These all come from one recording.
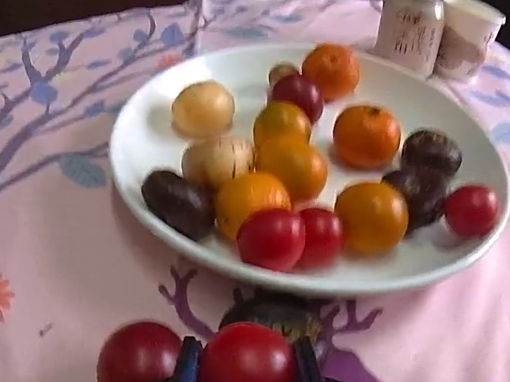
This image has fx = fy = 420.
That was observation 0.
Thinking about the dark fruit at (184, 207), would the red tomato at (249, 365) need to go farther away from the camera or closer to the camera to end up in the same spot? farther
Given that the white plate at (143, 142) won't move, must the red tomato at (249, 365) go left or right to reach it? left
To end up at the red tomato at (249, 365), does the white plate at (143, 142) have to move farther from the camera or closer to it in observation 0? closer
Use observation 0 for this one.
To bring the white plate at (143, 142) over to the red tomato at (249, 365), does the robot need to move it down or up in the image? down
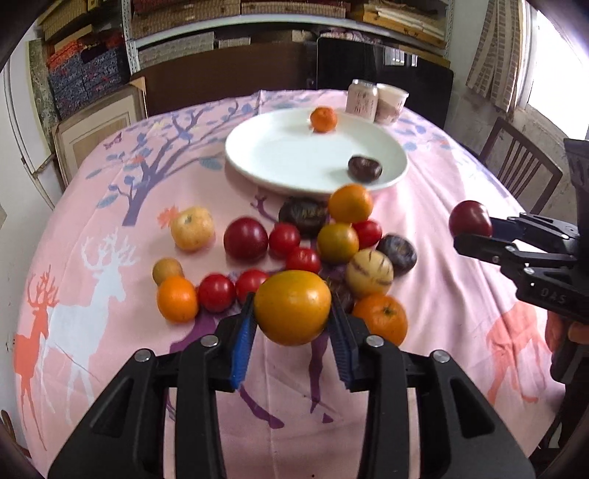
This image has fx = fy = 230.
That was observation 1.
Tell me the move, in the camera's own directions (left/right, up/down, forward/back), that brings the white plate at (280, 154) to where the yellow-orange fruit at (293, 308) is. 1.7 centimeters to the right; 15.4 centimeters down; 21.4 centimeters back
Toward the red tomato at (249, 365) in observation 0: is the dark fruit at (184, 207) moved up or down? down
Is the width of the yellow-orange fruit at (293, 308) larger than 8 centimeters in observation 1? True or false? false
